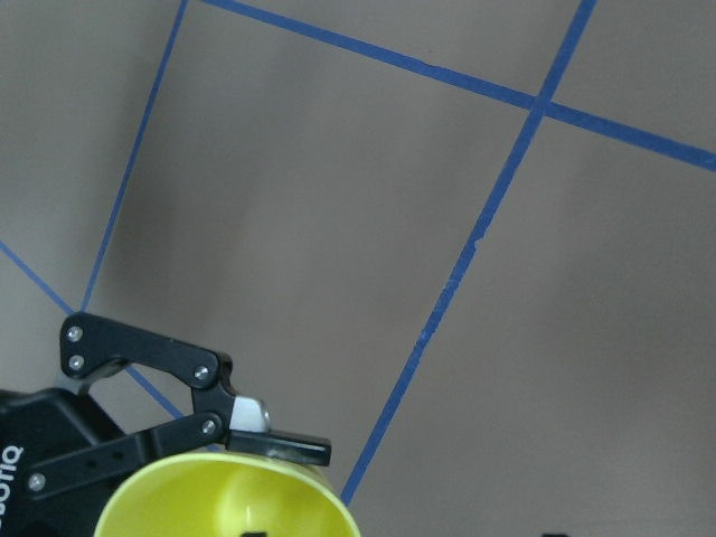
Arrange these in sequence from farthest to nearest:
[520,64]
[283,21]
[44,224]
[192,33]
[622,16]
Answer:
[44,224] > [192,33] > [283,21] > [520,64] > [622,16]

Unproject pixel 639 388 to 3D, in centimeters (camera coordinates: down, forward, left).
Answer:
(7.7, 32.4, -17.7)

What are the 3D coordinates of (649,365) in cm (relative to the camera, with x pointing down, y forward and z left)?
(6.2, 32.2, -18.2)

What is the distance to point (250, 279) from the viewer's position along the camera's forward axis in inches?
19.36

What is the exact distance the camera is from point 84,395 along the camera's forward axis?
202mm

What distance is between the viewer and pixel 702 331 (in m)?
0.31

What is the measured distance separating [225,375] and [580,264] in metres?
0.25

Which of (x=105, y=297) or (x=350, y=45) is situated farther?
(x=105, y=297)

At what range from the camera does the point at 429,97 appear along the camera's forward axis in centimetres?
40.1

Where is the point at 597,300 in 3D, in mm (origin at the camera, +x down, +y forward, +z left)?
(22, 337, -157)

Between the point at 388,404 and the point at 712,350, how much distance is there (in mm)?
224

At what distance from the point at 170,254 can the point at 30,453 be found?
15.00 inches

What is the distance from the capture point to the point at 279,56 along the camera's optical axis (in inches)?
18.82

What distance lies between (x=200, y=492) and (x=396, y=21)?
37.0cm

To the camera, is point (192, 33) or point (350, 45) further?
point (192, 33)

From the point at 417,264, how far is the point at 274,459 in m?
0.24

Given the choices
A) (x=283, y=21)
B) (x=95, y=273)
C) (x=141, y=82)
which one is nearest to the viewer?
(x=283, y=21)

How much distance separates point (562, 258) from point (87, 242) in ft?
1.78

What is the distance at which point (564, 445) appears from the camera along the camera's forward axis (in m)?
0.35

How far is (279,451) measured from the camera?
0.18m

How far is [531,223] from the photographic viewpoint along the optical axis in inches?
14.16

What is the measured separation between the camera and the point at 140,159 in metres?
0.58

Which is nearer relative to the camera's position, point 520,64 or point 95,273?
point 520,64
